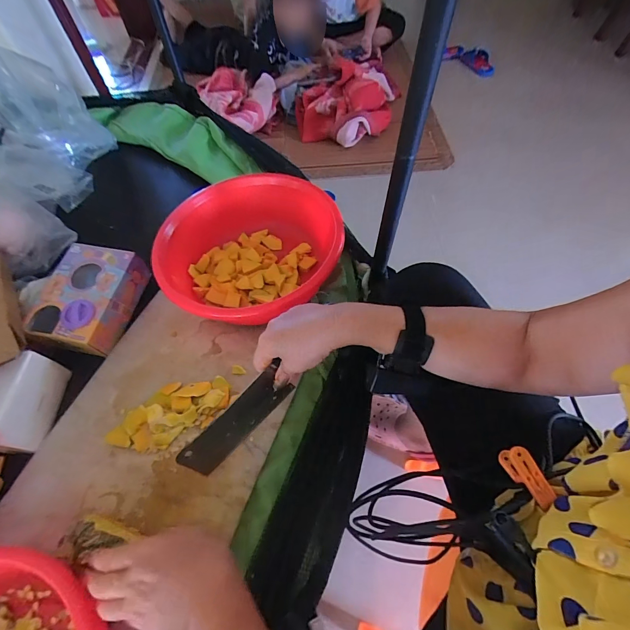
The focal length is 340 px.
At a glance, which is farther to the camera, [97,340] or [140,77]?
[140,77]

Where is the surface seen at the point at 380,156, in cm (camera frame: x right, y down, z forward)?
(24.7, -60.1, 128.1)

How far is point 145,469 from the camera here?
1.527 feet

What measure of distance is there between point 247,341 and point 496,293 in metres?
2.16

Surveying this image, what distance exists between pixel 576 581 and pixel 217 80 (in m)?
1.58

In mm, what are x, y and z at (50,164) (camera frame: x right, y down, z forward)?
(-549, -312, 702)

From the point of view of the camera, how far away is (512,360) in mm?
341

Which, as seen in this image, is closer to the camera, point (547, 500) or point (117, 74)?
point (547, 500)

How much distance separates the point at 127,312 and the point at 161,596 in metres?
0.44

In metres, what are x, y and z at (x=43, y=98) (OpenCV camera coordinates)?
(-0.576, -0.461, 0.718)

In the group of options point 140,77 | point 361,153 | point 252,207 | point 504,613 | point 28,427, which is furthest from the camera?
point 140,77

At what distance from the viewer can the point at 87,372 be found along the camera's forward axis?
0.59 m

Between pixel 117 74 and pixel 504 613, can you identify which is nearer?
pixel 504 613

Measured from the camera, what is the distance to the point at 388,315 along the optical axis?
1.177 ft

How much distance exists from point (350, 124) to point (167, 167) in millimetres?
699

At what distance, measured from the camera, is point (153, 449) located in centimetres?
47.5

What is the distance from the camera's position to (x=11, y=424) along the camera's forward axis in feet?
1.59

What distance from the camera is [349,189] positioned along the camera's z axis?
1322 mm

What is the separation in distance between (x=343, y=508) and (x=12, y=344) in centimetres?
50.6

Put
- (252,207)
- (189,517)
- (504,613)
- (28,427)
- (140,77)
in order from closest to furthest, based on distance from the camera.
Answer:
(504,613)
(189,517)
(28,427)
(252,207)
(140,77)

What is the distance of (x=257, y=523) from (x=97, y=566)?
17.0 cm

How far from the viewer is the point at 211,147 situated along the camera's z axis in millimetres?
807

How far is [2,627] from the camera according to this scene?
38.4 centimetres
